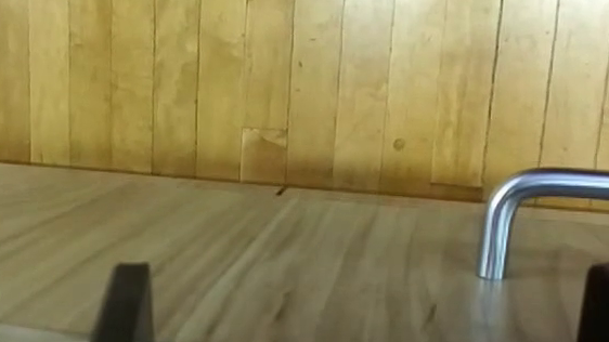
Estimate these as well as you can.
Q1. does the camera sit more than 50 cm from the spot at (253, 184)
Yes or no?
A1. yes

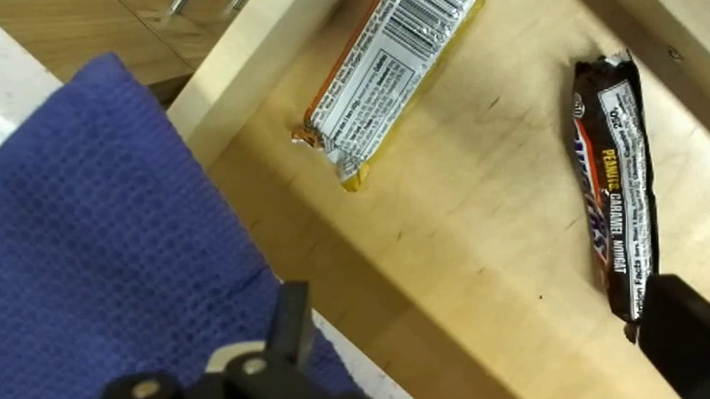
Q2. does the camera sit more than 30 cm from the spot at (23, 328)
Yes or no?
A2. no

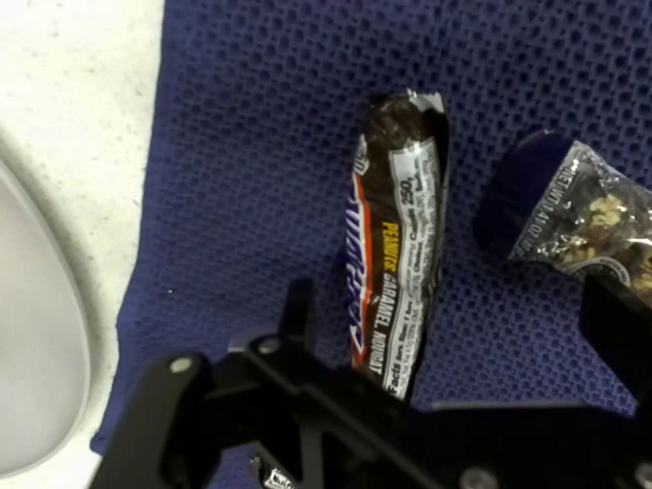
Q3. does the camera sit more than 40 cm from the spot at (3, 351)
Yes or no?
A3. no

